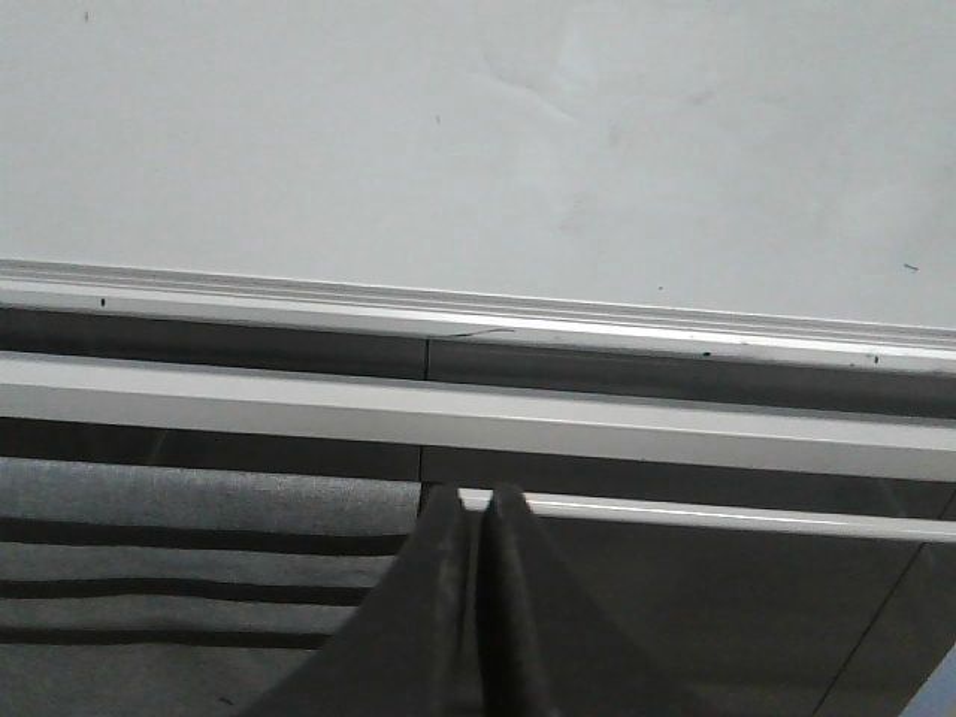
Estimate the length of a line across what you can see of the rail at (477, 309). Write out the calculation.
Actual span ≈ 1.6 cm
Edge pixels: (476, 337), (479, 294)
Span in the image = sqrt((479 - 476)^2 + (337 - 294)^2) = 43 px
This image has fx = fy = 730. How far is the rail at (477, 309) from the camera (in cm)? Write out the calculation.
Depth = focal length * actual span / span in the image = 730 * 1.6 / 43 = 27.2 cm
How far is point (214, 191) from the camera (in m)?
0.253
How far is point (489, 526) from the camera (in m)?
0.100
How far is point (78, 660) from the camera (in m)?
0.412
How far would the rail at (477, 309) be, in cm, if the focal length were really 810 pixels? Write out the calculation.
Depth = focal length * actual span / span in the image = 810 * 1.6 / 43 = 30.1 cm
